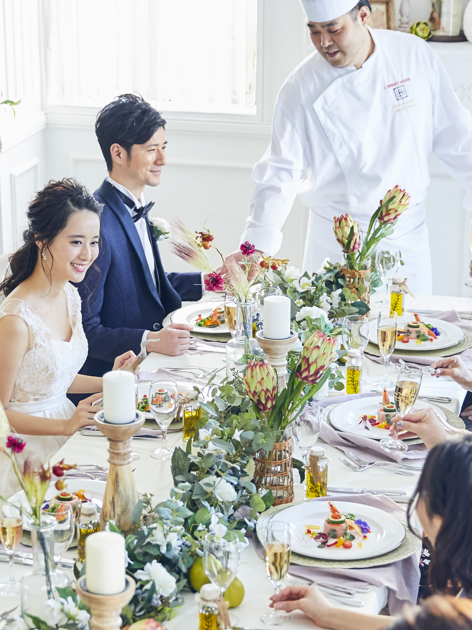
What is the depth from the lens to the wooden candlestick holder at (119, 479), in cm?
232.4
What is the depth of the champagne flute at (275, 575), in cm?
221.3
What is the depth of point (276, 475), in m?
2.695
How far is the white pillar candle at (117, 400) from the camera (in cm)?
221.3
